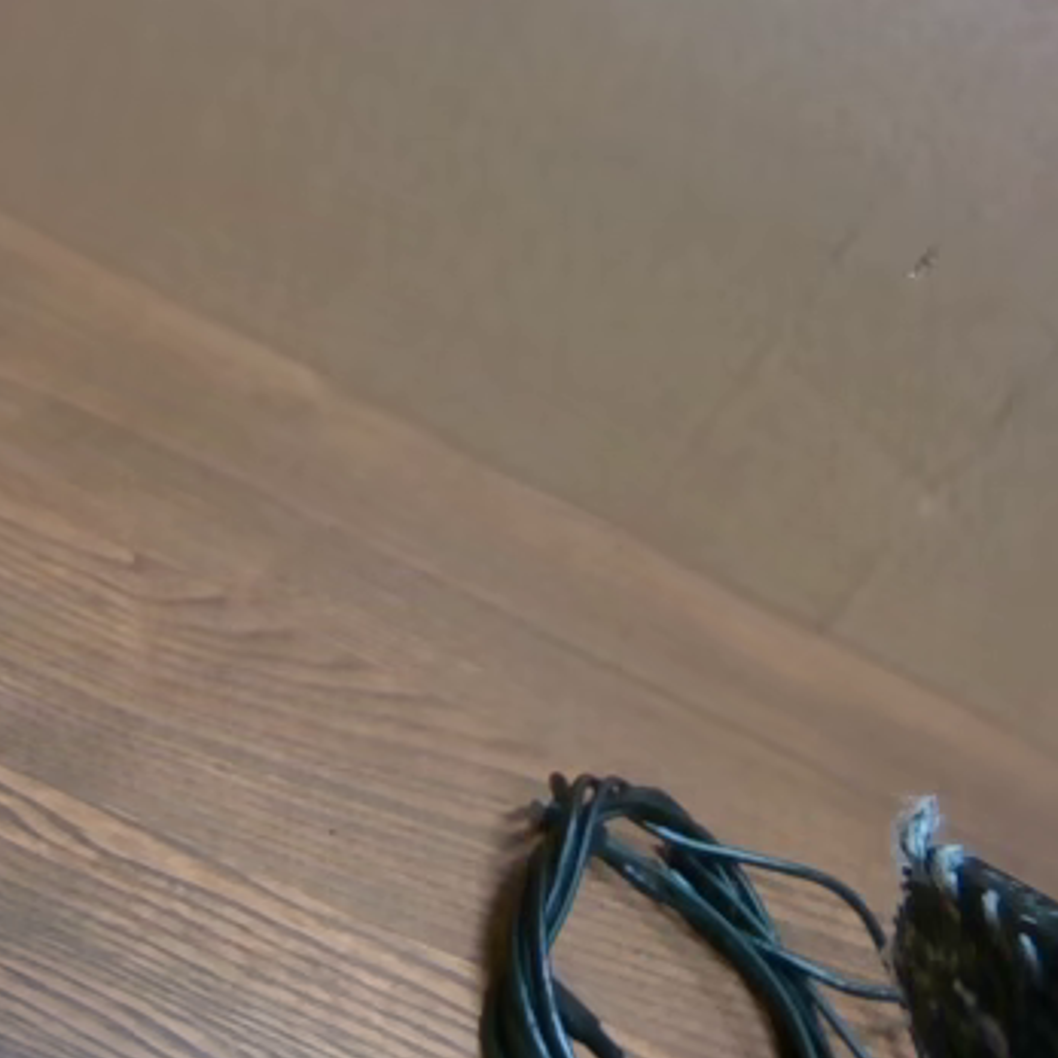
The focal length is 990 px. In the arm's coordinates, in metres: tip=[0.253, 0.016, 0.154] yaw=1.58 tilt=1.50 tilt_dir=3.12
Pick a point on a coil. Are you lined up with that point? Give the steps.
Coil: pixel (525, 946)
Going straight down, the gripper lands: below the image
Offset right in the image ~ 0.111 m
Offset up in the image ~ 0.132 m
Image right, in the arm's axes = (cos(yaw), sin(yaw)) = (cos(1.58), sin(1.58)) = (-0.009, 1.000)
Image up, in the arm's axes = (-sin(yaw), cos(yaw)) = (-1.000, -0.009)
Move = offset right * image right + offset up * image up = 0.111 * (-0.009, 1.000) + 0.132 * (-1.000, -0.009) = (-0.133, 0.110) m
Goal = tip + move = (0.253, 0.016) + (-0.133, 0.110) = (0.120, 0.126) m
Length of the move = sqrt((-0.133)**2 + 0.110**2) = 0.173 m
Lined up (within 0.02 m)? 0.173 >= 0.02, so no
